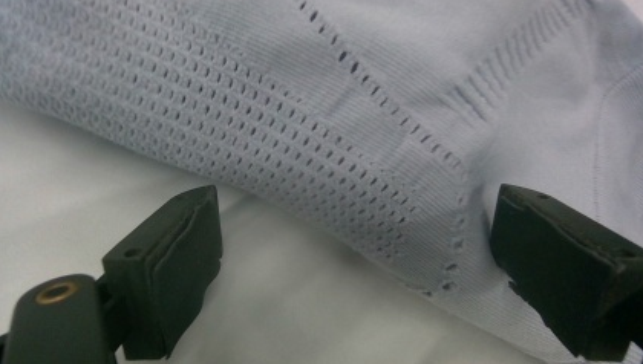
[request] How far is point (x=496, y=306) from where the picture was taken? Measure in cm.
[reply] approximately 10.0 cm
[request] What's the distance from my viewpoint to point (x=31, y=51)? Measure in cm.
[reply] approximately 7.7 cm
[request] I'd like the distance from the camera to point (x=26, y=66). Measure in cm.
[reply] approximately 7.7 cm
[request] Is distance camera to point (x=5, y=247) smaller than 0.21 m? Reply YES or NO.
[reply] YES
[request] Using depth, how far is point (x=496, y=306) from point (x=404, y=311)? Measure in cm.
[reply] approximately 3.4 cm
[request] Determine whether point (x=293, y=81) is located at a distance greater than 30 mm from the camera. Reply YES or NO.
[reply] YES
